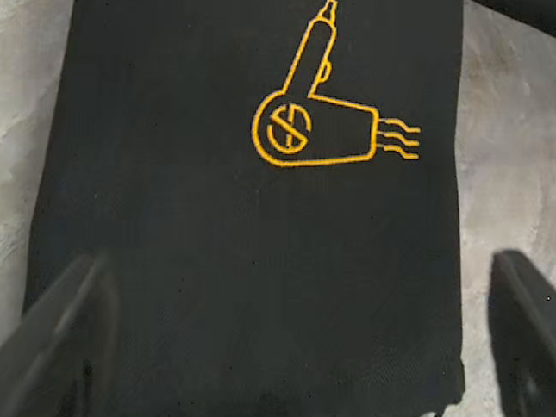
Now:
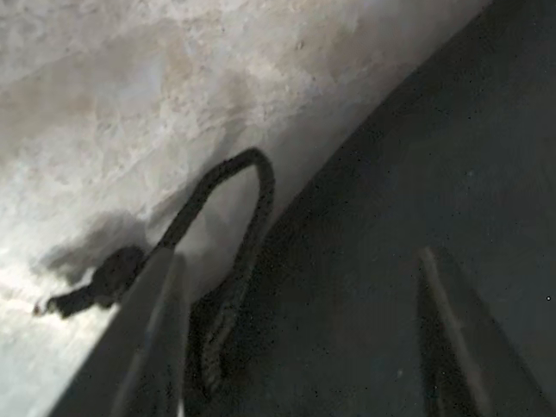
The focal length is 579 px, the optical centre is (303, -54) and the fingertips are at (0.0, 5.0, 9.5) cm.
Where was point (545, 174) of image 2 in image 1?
[146, 155]
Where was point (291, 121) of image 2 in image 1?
[9, 257]
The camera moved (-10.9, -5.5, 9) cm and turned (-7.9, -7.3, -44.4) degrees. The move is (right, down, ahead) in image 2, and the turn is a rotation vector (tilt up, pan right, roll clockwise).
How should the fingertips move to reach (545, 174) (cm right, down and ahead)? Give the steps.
Same point in image 1: (146, 155)
Lens distortion: small
Corrected for the turn = (146, 155) rotated by (7.9, 7.3, 44.4) degrees = (153, -61)
Disparity in x = 153 - 545 = -392 px
Pixels from centre = 153 - 303 = -150 px
Depth = (focal length * move right - pixels from centre * move ahead) / disparity = (579 * (-10.9) - (-150) * 9) / (-392) = (-6311.1 - (-1350)) / (-392) = -4961.1 / (-392) = 12.7 cm
Right of the camera ~ 5.3 cm
Down from the camera ~ 4.7 cm
Offset = (right, down, depth) - fingertips = (5.3, 4.7, 12.7) - (0.0, 5.0, 9.5) = (5.3, -0.3, 3.2) cm
Between the fingers? no
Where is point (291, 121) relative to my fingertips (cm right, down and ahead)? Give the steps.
Same point in image 1: (9, 257)
Lens distortion: small
Corrected for the turn = (9, 257) rotated by (7.9, 7.3, 44.4) degrees = (8, -83)
Disparity in x = 8 - 291 = -283 px
Pixels from centre = 8 - 303 = -295 px
Depth = (focal length * move right - pixels from centre * move ahead) / disparity = (579 * (-10.9) - (-295) * 9) / (-283) = (-6311.1 - (-2655)) / (-283) = -3656.1 / (-283) = 12.9 cm
Right of the camera ~ -0.3 cm
Down from the camera ~ 3.6 cm
Offset = (right, down, depth) - fingertips = (-0.3, 3.6, 12.9) - (0.0, 5.0, 9.5) = (-0.3, -1.4, 3.4) cm
Between the fingers? no
